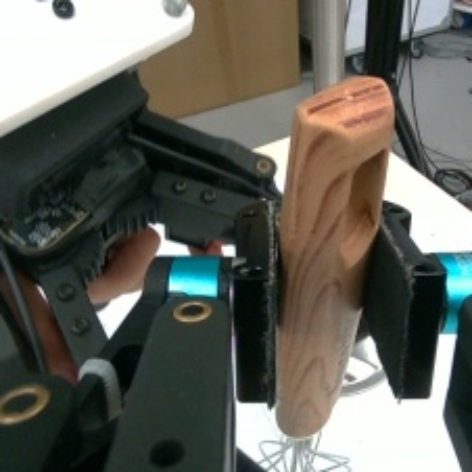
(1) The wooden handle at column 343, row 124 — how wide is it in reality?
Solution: 1.6 cm.
